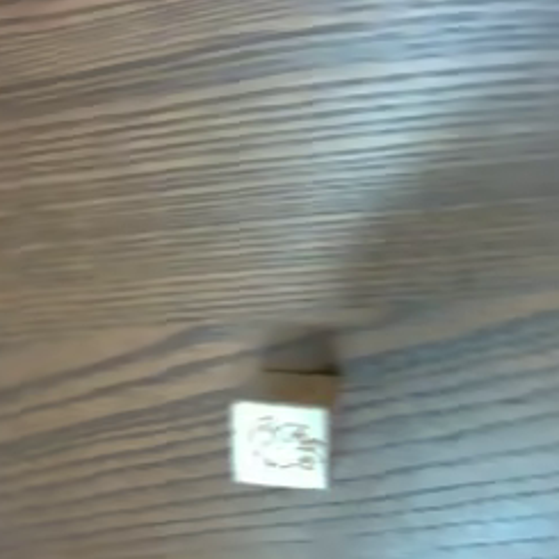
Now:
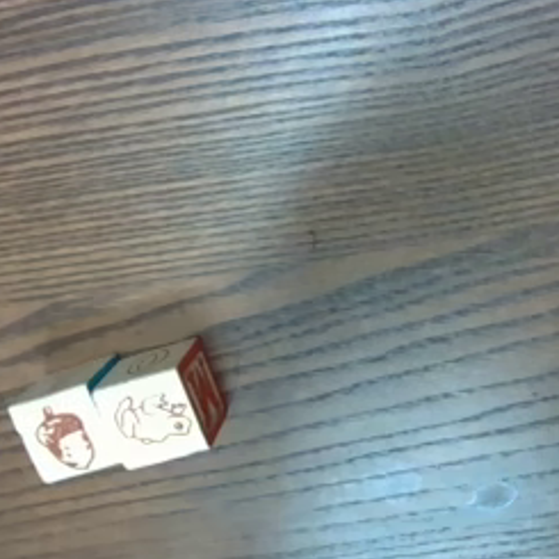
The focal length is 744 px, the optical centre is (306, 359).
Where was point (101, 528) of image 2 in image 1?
[218, 551]
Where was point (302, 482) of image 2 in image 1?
[426, 520]
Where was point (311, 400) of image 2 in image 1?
[444, 438]
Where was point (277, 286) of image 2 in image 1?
[421, 322]
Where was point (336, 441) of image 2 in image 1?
[466, 481]
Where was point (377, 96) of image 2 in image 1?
[540, 141]
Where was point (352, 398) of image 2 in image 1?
[487, 438]
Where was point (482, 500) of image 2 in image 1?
out of view
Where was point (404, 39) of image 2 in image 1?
out of view
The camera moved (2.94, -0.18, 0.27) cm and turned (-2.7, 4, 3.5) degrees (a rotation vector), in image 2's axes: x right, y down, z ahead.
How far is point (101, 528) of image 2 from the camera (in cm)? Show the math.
Match in image 1: (218, 551)
Lens distortion: small
Corrected for the turn = (218, 551) rotated by (2.7, -4, -3.5) degrees = (177, 522)
Disparity in x = 177 − 101 = 76 px
Pixels from centre = 177 − 306 = -129 px
Depth = (focal length × move right − pixels from centre × move ahead) / disparity = (744 × 2.94 − (-129) × 0.27) / 76 = (2187.36 − (-34.83)) / 76 = 2222.19 / 76 = 29.2 cm
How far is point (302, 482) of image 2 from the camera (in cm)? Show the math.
Match in image 1: (426, 520)
Lens distortion: small
Corrected for the turn = (426, 520) rotated by (2.7, -4, -3.5) degrees = (381, 476)
Disparity in x = 381 − 302 = 79 px
Pixels from centre = 381 − 306 = 75 px
Depth = (focal length × move right − pixels from centre × move ahead) / disparity = (744 × 2.94 − 75 × 0.27) / 79 = (2187.36 − 20.25) / 79 = 2167.11 / 79 = 27.4 cm
